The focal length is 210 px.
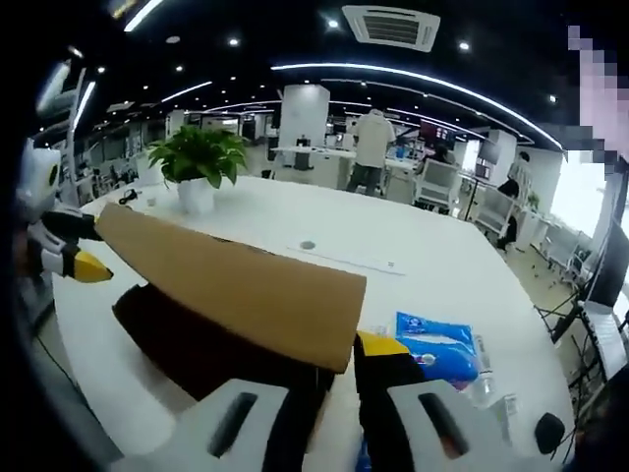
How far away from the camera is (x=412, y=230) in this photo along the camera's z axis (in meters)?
0.700

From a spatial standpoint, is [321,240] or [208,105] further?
[208,105]

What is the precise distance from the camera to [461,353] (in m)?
0.204

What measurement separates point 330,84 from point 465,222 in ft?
18.160

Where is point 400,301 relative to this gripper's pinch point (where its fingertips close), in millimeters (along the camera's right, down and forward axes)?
(125, 65, 252)

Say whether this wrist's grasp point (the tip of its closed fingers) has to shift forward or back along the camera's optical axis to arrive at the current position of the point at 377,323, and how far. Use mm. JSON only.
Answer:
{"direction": "forward", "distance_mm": 199}

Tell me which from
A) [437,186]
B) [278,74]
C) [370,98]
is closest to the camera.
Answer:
[437,186]

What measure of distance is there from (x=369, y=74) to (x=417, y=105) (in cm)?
233.4

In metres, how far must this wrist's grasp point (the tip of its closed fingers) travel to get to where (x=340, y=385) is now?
0.163

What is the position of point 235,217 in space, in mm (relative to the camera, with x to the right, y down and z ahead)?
(-310, -73, 618)

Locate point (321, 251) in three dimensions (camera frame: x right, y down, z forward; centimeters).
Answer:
(-2.2, 2.7, 50.8)

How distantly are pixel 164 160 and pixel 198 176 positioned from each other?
162 millimetres

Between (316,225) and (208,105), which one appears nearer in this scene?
(316,225)

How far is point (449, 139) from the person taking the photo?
2561mm

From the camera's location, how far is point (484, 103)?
3.004 metres

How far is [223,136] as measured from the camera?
0.556 metres

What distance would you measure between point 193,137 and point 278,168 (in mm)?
4776

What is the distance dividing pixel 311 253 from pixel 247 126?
6.579 m

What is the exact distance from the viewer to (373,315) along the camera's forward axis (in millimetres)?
342

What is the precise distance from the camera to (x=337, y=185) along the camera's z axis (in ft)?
10.467

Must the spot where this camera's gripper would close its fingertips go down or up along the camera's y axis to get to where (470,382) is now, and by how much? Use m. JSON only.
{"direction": "down", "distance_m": 0.136}

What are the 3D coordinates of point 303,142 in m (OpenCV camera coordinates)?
(-0.720, -2.543, 4.896)

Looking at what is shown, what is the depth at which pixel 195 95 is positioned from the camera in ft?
14.205

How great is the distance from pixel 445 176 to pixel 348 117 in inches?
179.03

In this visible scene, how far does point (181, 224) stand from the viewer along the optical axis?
536 mm

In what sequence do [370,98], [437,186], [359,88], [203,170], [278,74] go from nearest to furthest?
[203,170]
[437,186]
[278,74]
[359,88]
[370,98]

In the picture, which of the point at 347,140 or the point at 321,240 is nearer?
the point at 321,240
